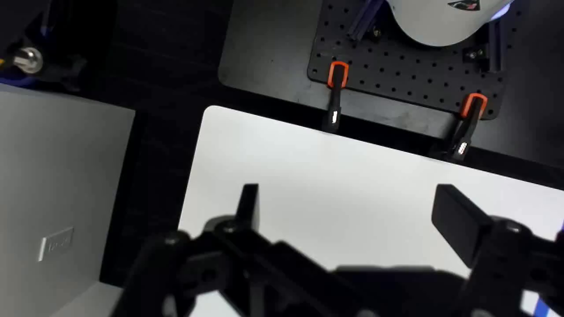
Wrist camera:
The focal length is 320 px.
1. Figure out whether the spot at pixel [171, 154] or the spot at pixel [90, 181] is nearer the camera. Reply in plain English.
The spot at pixel [90, 181] is closer to the camera.
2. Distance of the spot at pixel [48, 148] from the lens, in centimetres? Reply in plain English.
Looks like 81.5 cm.
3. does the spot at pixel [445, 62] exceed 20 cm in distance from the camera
yep
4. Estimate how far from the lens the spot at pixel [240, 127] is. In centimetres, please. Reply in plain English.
Roughly 55.6 cm from the viewpoint.
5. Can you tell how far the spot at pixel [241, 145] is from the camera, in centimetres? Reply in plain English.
That's 55.9 cm.
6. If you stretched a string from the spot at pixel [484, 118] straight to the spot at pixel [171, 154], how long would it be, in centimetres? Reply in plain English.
About 109.1 cm, straight-line.
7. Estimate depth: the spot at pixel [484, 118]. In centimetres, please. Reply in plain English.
50.4 cm.
